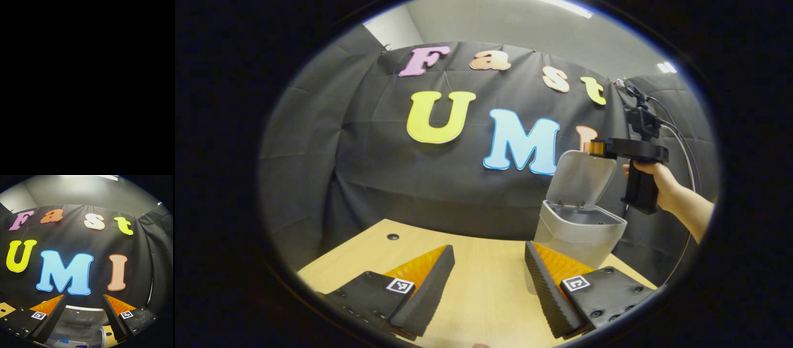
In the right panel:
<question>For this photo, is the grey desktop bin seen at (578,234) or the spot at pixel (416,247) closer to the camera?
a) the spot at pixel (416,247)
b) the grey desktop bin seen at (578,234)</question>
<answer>b</answer>
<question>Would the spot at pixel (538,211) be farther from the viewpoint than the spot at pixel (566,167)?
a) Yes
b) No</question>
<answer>a</answer>
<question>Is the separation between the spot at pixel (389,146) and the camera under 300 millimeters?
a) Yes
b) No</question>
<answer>b</answer>
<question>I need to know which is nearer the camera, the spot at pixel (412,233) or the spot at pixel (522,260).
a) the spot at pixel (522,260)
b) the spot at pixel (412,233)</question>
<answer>a</answer>
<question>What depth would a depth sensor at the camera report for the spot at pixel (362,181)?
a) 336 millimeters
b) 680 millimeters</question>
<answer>b</answer>
